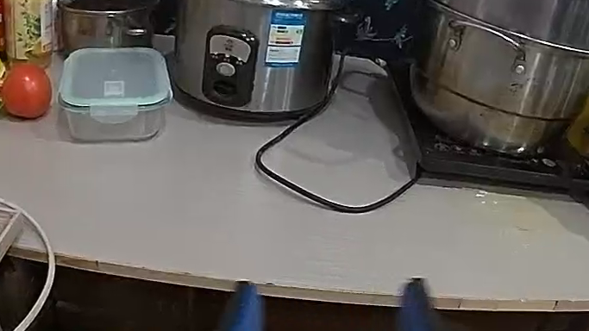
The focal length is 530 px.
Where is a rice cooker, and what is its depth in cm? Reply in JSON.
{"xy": [254, 19], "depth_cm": 66.3}
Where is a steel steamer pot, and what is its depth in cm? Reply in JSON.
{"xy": [516, 28], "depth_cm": 60.4}
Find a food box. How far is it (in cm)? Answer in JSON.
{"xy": [112, 92], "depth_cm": 61.9}
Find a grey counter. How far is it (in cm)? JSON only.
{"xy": [412, 234], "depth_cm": 58.9}
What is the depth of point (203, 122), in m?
0.730
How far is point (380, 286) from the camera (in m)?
0.505
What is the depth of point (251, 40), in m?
0.671
